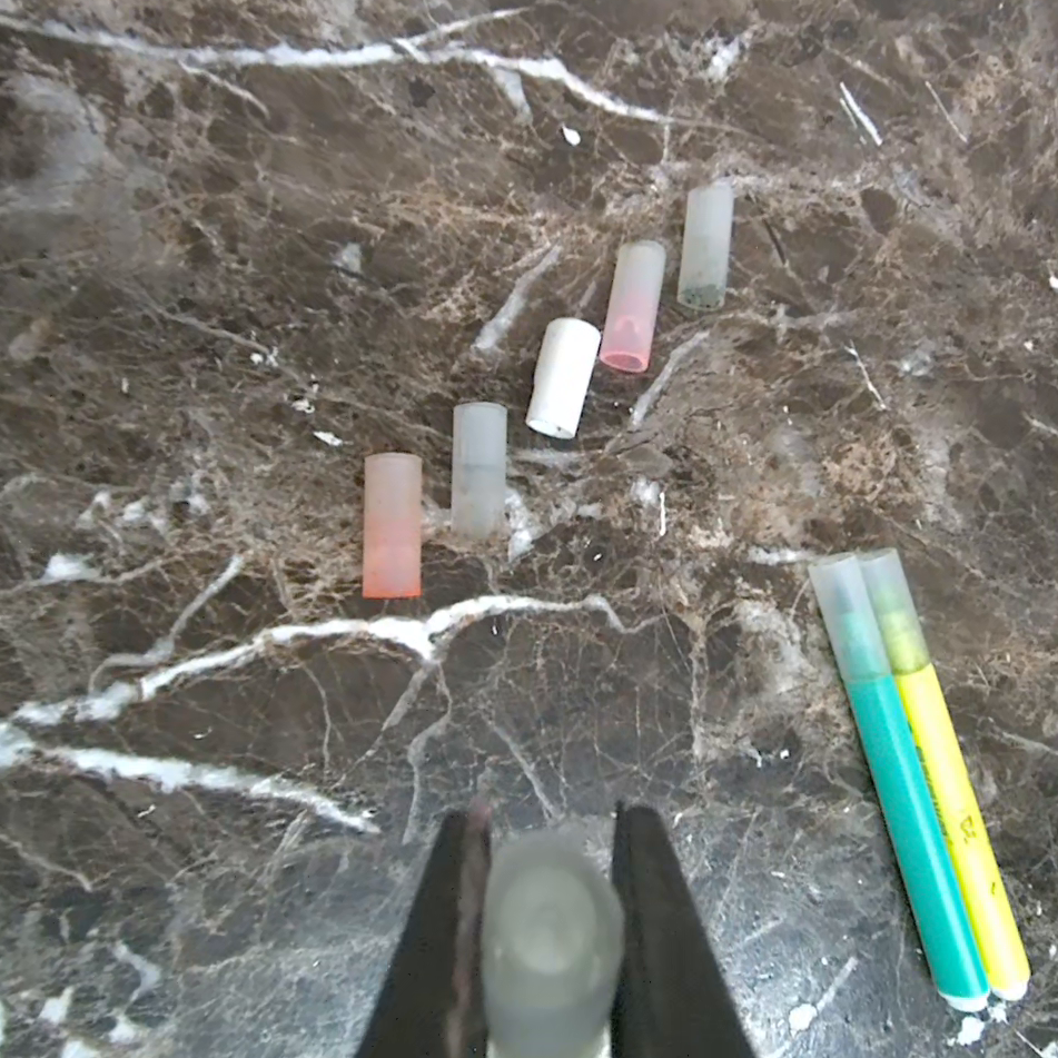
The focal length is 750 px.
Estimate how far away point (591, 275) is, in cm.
24.1
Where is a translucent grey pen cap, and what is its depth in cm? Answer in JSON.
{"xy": [552, 912], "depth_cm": 7.4}
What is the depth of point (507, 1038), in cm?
6.2
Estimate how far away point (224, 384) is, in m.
0.203
